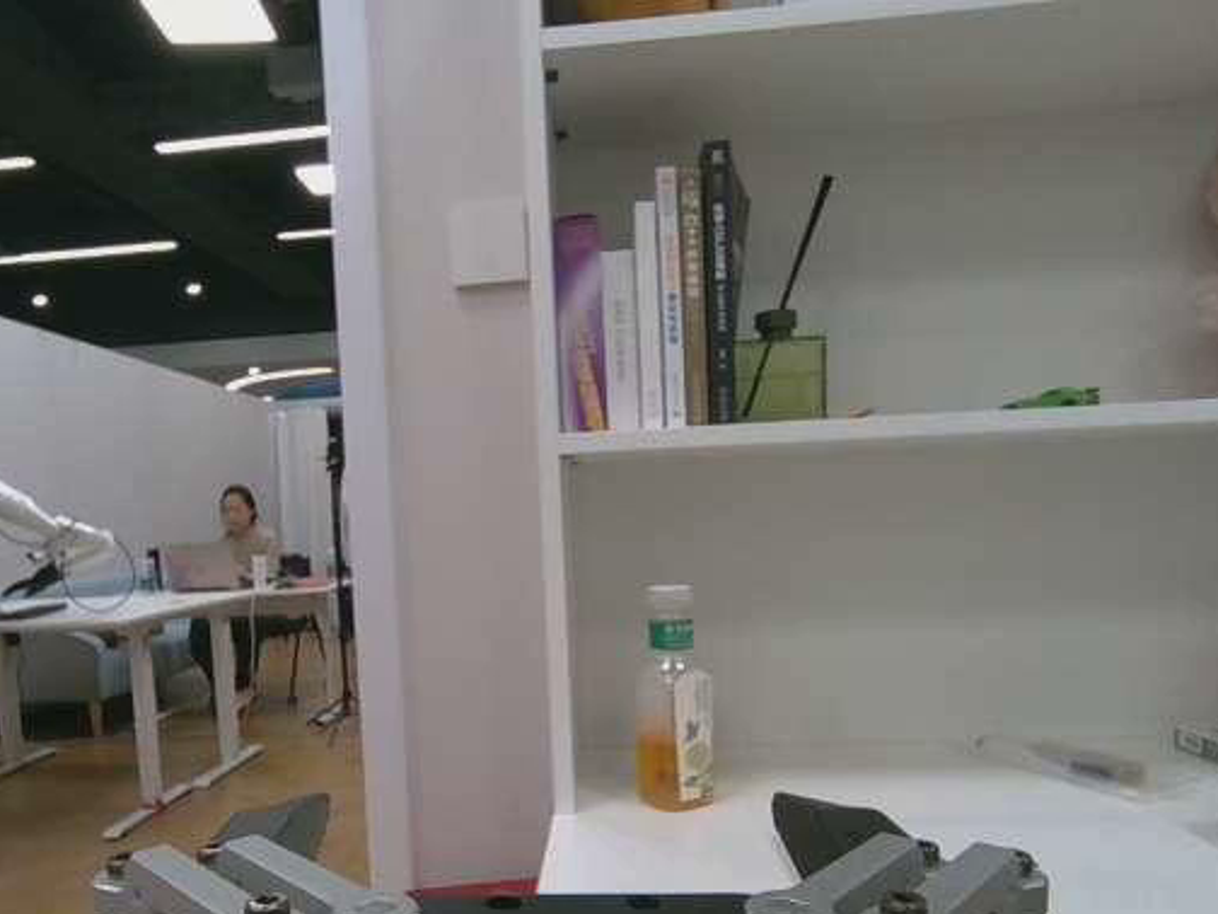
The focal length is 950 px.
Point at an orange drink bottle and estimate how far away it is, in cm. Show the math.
Position in the image: (670, 702)
Edge pixels: (675, 586), (675, 808)
Size in the image = 808 - 586 = 222 px
Physical size ~ 20.2 cm
Depth = focal length * physical size / size in the image = 950 * 20.2 / 222 = 86.4 cm
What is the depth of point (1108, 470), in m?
1.02
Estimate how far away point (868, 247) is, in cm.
102.3
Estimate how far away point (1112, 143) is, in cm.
98.4
